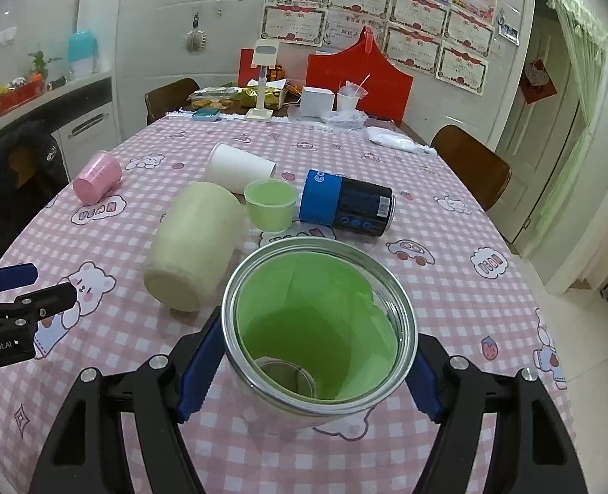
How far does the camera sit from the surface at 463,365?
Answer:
6.9 cm
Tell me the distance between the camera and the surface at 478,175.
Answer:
65.5 cm
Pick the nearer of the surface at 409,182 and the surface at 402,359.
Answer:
The surface at 402,359
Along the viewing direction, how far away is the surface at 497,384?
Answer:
6.2 cm
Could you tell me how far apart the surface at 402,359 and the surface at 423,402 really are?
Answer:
1.9 cm
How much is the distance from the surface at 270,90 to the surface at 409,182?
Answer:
53.9 cm
